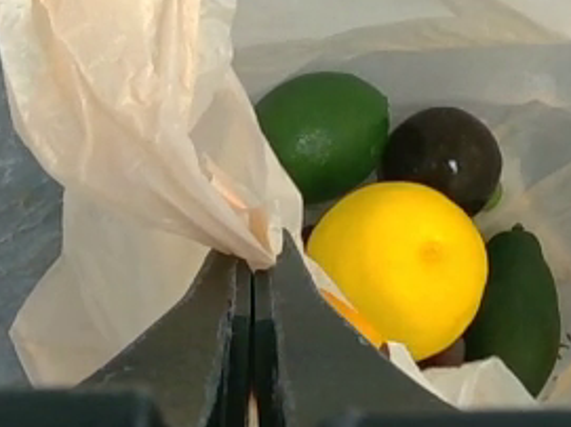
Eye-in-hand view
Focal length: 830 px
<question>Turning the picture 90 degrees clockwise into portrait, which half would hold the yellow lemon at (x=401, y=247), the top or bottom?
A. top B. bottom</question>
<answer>B</answer>
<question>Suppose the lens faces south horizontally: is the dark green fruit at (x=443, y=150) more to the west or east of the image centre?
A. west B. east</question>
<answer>A</answer>
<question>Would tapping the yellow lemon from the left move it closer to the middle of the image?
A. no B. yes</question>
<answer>A</answer>
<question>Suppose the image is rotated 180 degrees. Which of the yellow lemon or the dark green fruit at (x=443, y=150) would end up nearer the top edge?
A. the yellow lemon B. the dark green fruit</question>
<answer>A</answer>
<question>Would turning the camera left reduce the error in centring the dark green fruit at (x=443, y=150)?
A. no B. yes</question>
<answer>A</answer>
